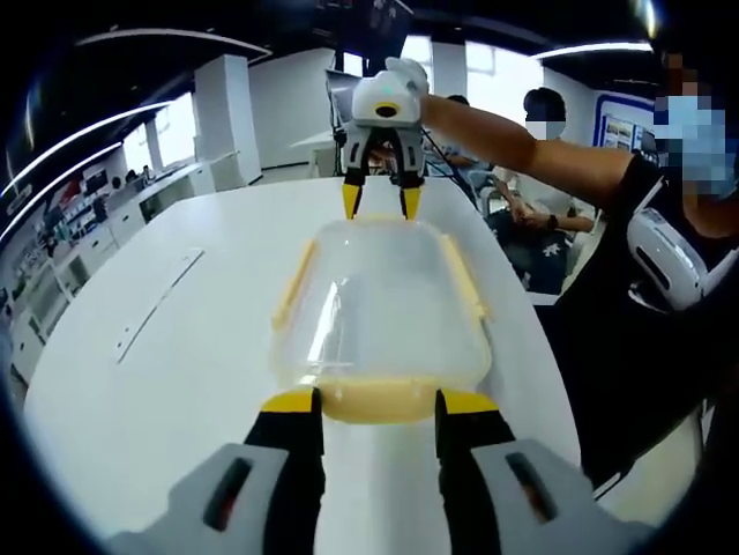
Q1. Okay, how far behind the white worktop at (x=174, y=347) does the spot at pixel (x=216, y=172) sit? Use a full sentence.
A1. Relative to the camera, the spot at pixel (x=216, y=172) is deeper than the white worktop at (x=174, y=347) by 3015 millimeters.

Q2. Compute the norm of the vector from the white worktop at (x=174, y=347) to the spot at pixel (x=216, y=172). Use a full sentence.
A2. Measured point to point, the white worktop at (x=174, y=347) and the spot at pixel (x=216, y=172) are 4317 millimeters apart.

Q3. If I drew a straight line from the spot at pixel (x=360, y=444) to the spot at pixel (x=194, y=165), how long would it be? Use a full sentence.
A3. Measured point to point, the spot at pixel (x=360, y=444) and the spot at pixel (x=194, y=165) are 3773 millimeters apart.

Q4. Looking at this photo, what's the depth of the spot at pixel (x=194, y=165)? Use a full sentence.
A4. As far as I can tell, the spot at pixel (x=194, y=165) is 2430 millimeters from the camera.

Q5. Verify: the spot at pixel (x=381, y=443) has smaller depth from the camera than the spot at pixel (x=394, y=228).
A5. Yes.

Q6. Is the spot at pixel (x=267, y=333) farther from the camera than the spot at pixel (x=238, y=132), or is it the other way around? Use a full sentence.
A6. When the spot at pixel (x=267, y=333) and the spot at pixel (x=238, y=132) are compared by camera distance, the farther is the spot at pixel (x=238, y=132).

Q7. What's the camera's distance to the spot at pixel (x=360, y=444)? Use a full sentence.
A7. The spot at pixel (x=360, y=444) is at a depth of 159 millimeters.

